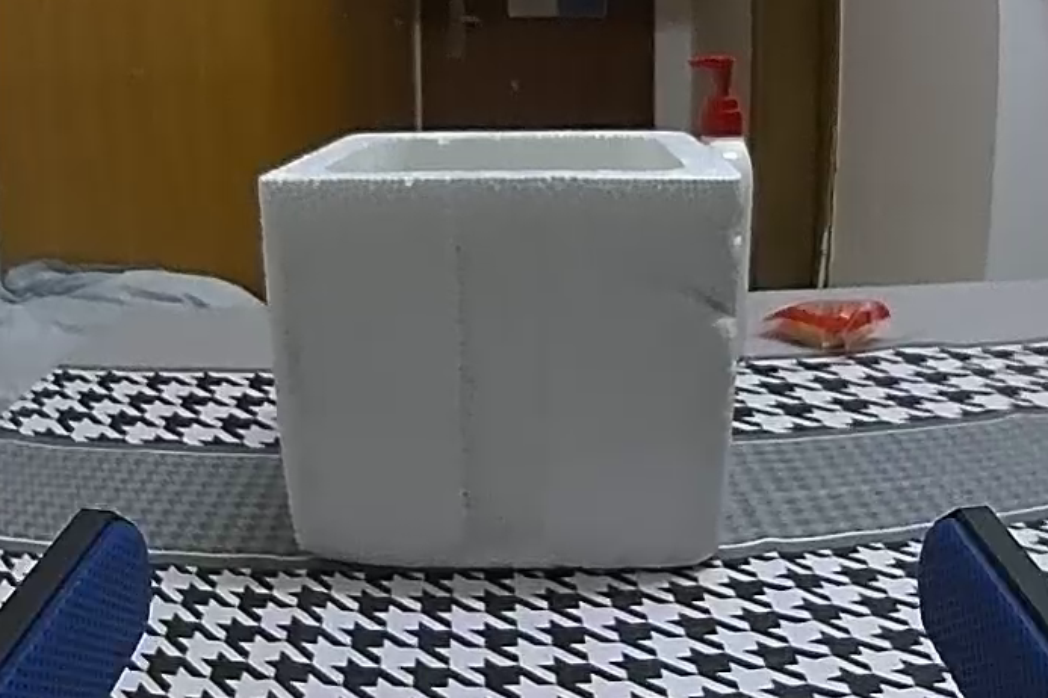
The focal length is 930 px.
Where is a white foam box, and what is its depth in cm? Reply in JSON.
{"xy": [507, 349], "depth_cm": 34.3}
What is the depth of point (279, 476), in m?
0.45
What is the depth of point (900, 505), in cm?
40.4
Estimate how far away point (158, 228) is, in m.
1.62
